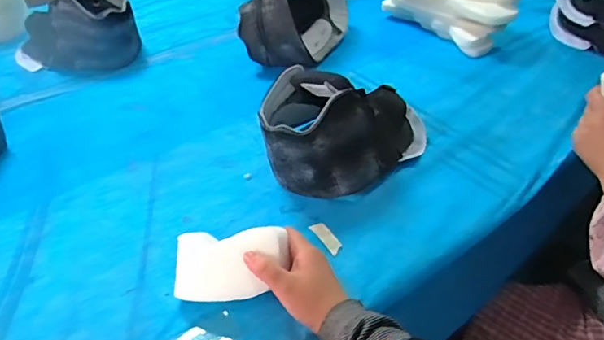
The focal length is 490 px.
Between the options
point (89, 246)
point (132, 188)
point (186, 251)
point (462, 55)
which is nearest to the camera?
point (186, 251)

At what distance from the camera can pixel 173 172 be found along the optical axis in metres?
0.749

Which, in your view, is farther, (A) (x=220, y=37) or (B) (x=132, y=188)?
(A) (x=220, y=37)

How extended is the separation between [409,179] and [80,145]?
1.758ft

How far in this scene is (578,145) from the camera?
2.124ft

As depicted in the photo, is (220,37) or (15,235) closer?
(15,235)

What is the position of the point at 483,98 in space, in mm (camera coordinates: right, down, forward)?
(323, -128, 873)

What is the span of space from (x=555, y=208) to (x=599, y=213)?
144 millimetres

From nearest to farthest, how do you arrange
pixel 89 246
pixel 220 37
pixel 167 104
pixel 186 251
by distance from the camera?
1. pixel 186 251
2. pixel 89 246
3. pixel 167 104
4. pixel 220 37

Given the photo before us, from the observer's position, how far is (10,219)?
70.4 cm

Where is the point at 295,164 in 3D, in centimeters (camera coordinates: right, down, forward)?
(-0.9, -0.7, 66.9)

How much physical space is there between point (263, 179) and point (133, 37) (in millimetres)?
525

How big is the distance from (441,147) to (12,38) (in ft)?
3.305

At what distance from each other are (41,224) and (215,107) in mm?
331

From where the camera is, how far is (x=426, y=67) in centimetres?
95.5

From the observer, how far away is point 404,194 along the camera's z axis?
702 millimetres

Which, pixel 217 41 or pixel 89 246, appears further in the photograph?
pixel 217 41

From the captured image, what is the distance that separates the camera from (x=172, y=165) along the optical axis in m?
0.763

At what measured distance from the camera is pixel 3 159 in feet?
2.666

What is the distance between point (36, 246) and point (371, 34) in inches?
29.82

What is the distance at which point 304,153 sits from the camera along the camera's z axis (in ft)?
2.107

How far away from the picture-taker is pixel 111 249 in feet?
2.129

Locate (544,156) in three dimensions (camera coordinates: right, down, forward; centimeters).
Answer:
(36.9, -2.0, 73.6)
